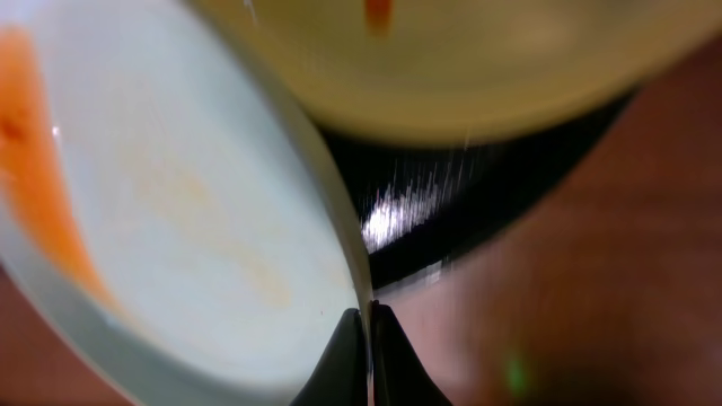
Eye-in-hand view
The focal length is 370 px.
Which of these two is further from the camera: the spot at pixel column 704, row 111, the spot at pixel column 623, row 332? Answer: the spot at pixel column 623, row 332
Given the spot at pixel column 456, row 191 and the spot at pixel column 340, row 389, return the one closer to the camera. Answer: the spot at pixel column 340, row 389
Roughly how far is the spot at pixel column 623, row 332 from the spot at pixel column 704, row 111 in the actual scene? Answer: 0.109 metres
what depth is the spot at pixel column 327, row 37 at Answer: 0.127 metres
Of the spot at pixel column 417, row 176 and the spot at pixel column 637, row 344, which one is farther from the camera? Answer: the spot at pixel column 637, row 344
